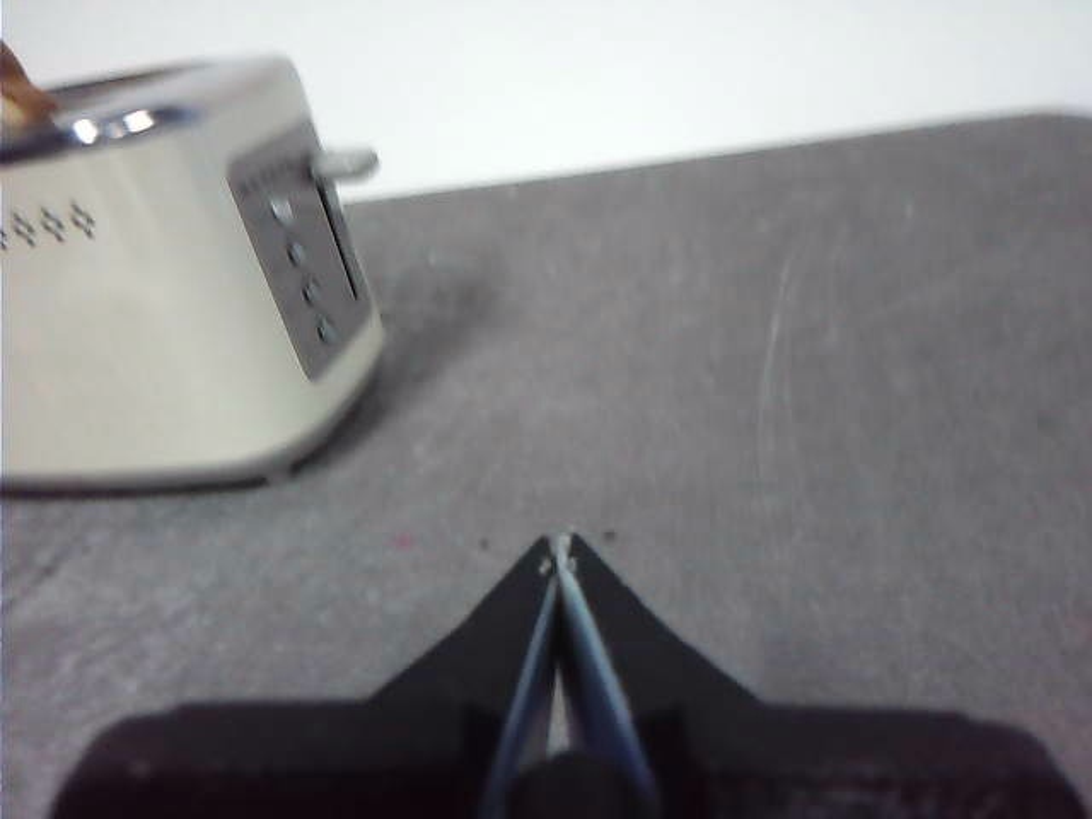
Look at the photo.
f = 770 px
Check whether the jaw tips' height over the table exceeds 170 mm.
no
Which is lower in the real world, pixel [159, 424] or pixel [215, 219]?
pixel [159, 424]
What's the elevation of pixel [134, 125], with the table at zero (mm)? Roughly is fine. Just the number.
173
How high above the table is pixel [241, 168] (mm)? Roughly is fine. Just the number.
145
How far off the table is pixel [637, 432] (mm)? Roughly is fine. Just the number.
0
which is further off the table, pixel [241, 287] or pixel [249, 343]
pixel [241, 287]
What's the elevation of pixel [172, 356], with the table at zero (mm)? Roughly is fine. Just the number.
82
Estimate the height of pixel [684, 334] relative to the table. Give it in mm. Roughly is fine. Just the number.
0
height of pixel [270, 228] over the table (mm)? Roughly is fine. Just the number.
117
